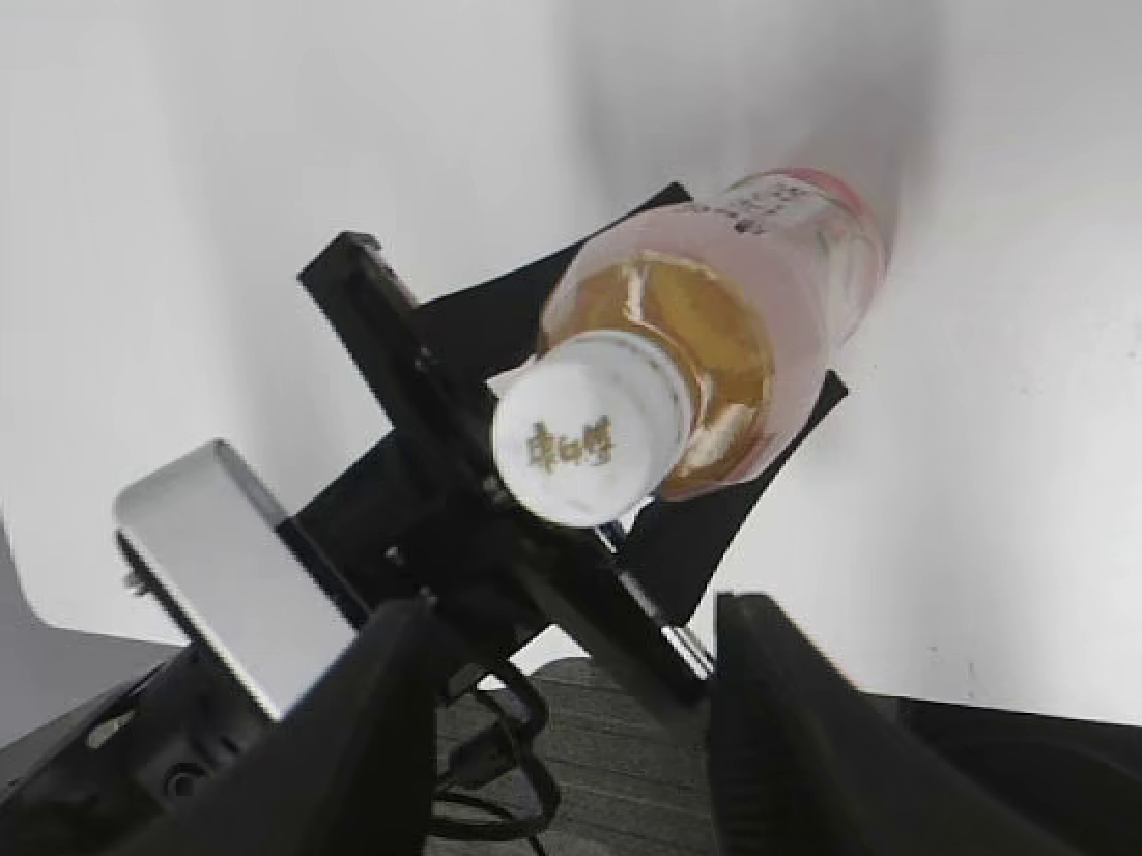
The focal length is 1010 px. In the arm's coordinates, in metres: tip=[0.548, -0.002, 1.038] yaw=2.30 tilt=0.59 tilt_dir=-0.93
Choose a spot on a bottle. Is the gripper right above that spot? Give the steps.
Bottle: at (695, 322)
Going straight down, the gripper lands at: (1013, 285)
Offset right in the picture ≈ -0.026 m
Offset up in the picture ≈ 0.022 m (measured in the arm's xy plane; from this camera angle, the point appears below the landing spot)
Picture right, in the arm's axes = (cos(yaw), sin(yaw)) = (cos(2.30), sin(2.30)) = (-0.666, 0.746)
Picture up, in the arm's axes = (-sin(yaw), cos(yaw)) = (-0.746, -0.666)
Move = offset right × picture right + offset up × picture up = -0.026 × (-0.666, 0.746) + 0.022 × (-0.746, -0.666) = (0.001, -0.034) m
New position = tip + move = (0.548, -0.002) + (0.001, -0.034) = (0.549, -0.036) m
Distance to move = √(0.001² + (-0.034)²) = 0.034 m
Lined up (within 0.02 m)? 0.034 ≥ 0.02, so no
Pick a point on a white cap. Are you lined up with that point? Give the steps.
White cap: at (589, 434)
Going straight down, the gripper lands at: (1013, 285)
Offset right in the picture ≈ -0.023 m
Offset up in the picture ≈ 0.013 m (measured in the arm's xy plane; from this camera angle, the point appears below the landing spot)
Picture right, in the arm's axes = (cos(yaw), sin(yaw)) = (cos(2.30), sin(2.30)) = (-0.666, 0.746)
Picture up, in the arm's axes = (-sin(yaw), cos(yaw)) = (-0.746, -0.666)
Move = offset right × picture right + offset up × picture up = -0.023 × (-0.666, 0.746) + 0.013 × (-0.746, -0.666) = (0.006, -0.026) m
New position = tip + move = (0.548, -0.002) + (0.006, -0.026) = (0.554, -0.028) m
Distance to move = √(0.006² + (-0.026)²) = 0.027 m
Lined up (within 0.02 m)? 0.027 ≥ 0.02, so no
